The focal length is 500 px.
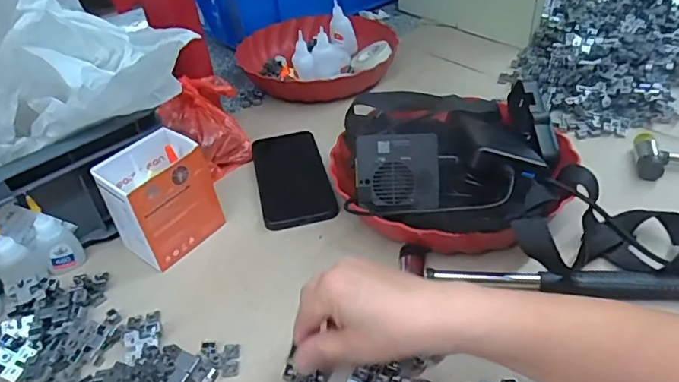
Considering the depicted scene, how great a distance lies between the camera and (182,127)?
0.578 meters

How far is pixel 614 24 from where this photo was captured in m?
0.753

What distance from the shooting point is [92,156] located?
47.5 cm

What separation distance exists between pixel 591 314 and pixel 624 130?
1.269 feet

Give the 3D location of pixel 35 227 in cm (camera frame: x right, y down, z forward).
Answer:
(-28.2, 3.4, 47.1)

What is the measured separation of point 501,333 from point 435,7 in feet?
2.461

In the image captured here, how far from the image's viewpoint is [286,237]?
51.7 centimetres

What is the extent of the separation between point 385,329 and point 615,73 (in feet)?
1.750

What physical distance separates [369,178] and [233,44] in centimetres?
56.9

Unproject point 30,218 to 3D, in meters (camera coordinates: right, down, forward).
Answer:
(-0.285, 0.025, 0.467)

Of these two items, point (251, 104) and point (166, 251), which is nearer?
point (166, 251)

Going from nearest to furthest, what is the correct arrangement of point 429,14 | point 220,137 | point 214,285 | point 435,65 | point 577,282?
point 577,282 < point 214,285 < point 220,137 < point 435,65 < point 429,14

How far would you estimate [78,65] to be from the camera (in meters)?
0.409

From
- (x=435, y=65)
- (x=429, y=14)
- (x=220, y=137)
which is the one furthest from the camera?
(x=429, y=14)

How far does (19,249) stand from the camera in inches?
18.32

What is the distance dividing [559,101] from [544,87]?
0.101ft

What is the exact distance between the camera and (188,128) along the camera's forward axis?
1.894 ft

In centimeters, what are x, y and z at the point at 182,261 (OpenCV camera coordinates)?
(-15.5, 7.0, 50.3)

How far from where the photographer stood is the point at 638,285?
0.419m

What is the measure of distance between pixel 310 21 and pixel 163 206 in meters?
0.514

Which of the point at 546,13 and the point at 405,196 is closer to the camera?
the point at 405,196

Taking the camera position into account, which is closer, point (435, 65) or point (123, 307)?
point (123, 307)

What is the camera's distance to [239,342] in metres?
0.421
